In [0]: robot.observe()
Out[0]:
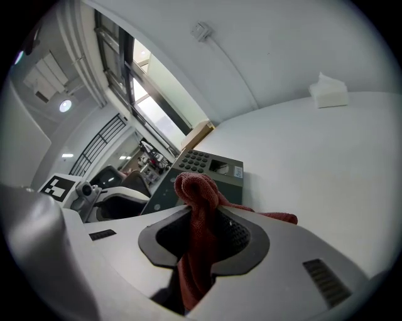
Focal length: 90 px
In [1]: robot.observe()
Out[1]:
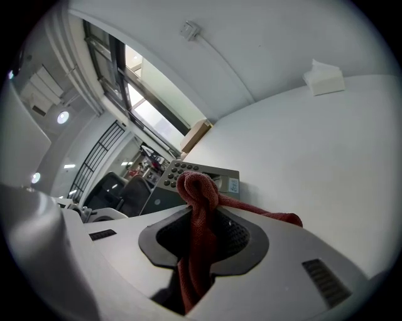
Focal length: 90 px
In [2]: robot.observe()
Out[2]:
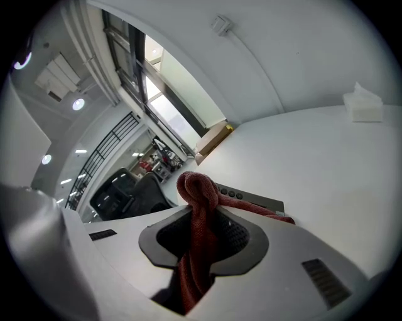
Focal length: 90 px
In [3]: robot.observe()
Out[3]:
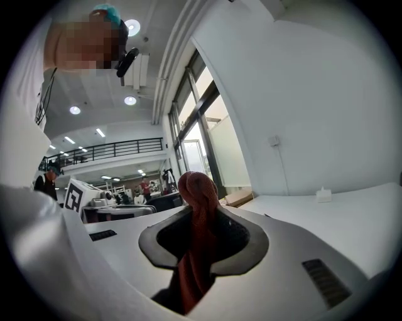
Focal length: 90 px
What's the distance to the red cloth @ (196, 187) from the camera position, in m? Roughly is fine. Approximately 0.10 m.
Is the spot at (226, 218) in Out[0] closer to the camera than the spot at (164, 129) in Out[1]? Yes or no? Yes.
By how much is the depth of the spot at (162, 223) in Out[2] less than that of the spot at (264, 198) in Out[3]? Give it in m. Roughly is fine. 0.71 m.
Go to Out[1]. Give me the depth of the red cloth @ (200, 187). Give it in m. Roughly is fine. Approximately 0.10 m.
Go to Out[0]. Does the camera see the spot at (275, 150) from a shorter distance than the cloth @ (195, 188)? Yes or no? No.
